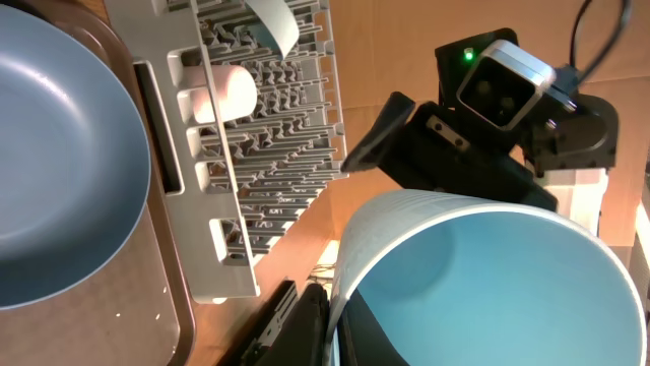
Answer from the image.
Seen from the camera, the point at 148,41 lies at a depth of 0.332 m.
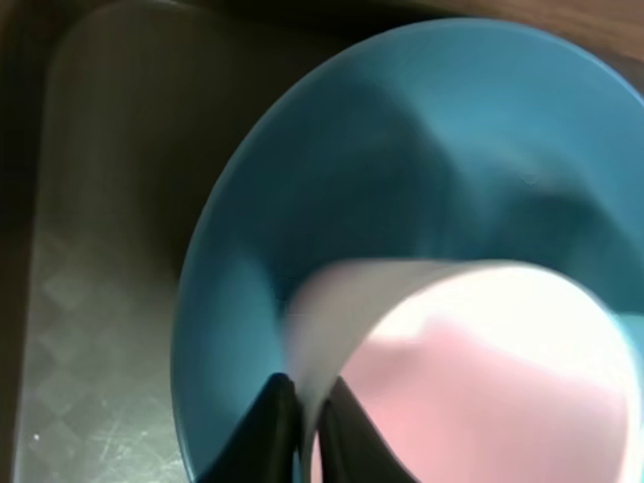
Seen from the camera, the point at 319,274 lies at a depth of 0.163 m.
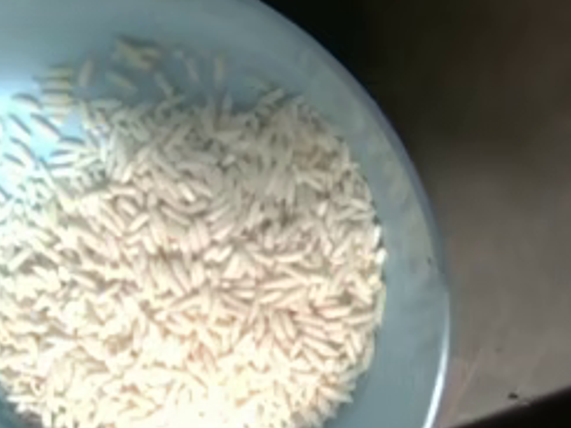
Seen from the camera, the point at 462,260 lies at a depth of 0.168 m.
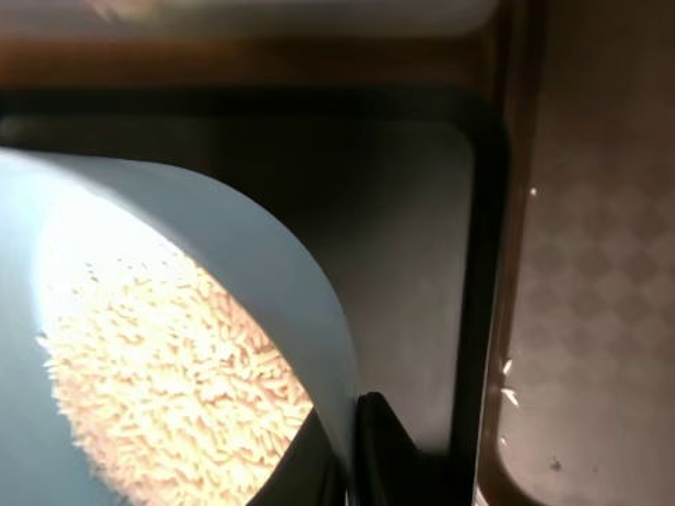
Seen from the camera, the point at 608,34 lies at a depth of 0.168 m.
